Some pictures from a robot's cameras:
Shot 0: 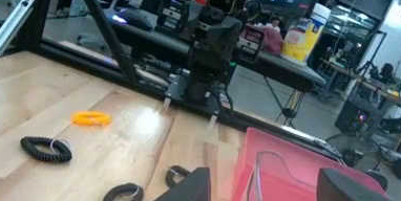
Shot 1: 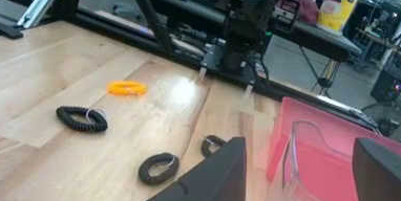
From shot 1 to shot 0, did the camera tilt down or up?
Up

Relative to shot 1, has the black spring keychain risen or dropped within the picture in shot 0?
Dropped

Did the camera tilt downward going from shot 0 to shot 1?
Yes

